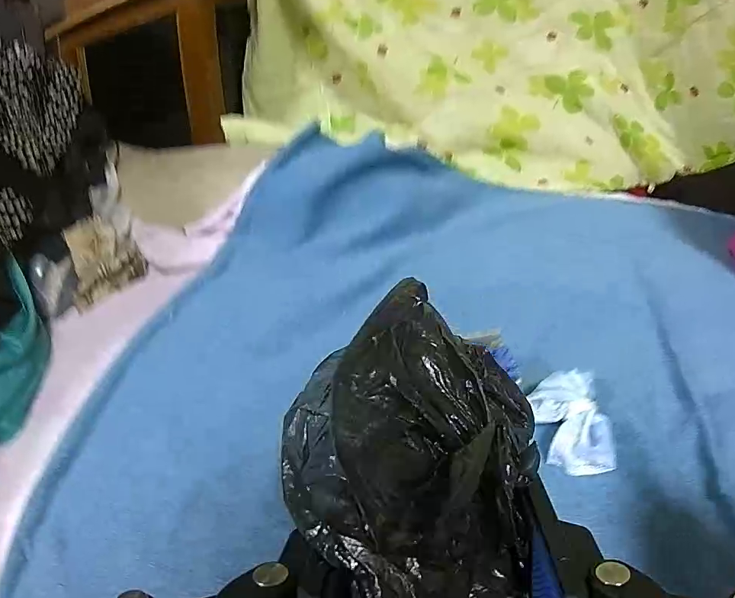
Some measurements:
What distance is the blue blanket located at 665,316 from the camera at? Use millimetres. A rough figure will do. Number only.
391
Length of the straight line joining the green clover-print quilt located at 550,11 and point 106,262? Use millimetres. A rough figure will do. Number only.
927
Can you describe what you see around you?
A crumpled black plastic bag is at my gripper, above a blue blanket with a small knotted pale cloth or plastic item lying on it. Behind it is a pale fabric with a green clover print, near a piece of wooden furniture. A pile of fabrics and other items sits at the left.
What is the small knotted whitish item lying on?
It is lying on the blue blanket.
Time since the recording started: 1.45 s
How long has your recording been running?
1.45 seconds
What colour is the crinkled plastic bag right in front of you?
Black
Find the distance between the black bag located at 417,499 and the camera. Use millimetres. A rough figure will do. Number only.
78
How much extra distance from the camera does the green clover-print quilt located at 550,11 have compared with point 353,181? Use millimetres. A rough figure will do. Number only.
155
